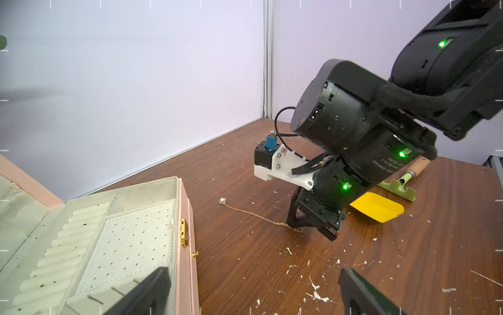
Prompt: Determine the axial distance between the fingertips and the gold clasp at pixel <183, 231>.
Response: 4.1 in

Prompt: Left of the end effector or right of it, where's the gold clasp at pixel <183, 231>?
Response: Left

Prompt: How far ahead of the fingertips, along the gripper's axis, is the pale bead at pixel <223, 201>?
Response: 9.0 in

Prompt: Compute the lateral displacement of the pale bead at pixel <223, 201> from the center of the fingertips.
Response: Left by 2.2 in

